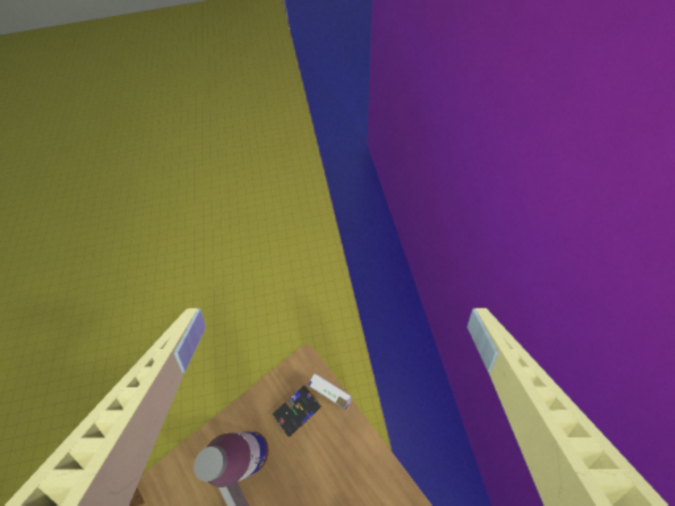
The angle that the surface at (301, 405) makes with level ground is 0 deg.
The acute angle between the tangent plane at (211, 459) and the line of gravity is 90 deg.
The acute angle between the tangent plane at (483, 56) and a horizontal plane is 90 deg.
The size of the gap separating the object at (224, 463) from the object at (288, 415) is 1.1in.
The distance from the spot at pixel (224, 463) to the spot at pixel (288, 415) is 5.4in.
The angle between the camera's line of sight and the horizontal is 62 deg.
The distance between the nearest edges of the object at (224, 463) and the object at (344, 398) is 3.7in.
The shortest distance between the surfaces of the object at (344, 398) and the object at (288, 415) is 0.3in.
